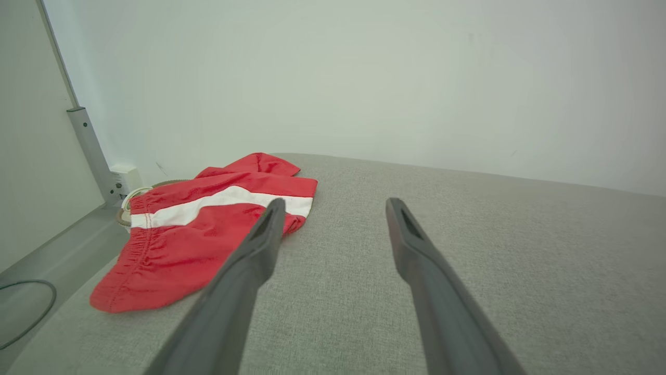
depth reading for point (x=490, y=289) = 21.1 cm
depth excess of point (x=272, y=38) over point (x=527, y=245) = 32.1 cm
camera-nearest of point (x=358, y=116) and point (x=418, y=177) = point (x=418, y=177)
estimated 3D distance, point (x=272, y=38) to point (x=527, y=245) = 61.1 cm
depth order point (x=323, y=74) vs point (x=78, y=239) - farther = point (x=78, y=239)
range point (x=490, y=289) to point (x=358, y=116) = 47.5 cm
real distance point (x=323, y=74) to point (x=418, y=177) = 34.3 cm
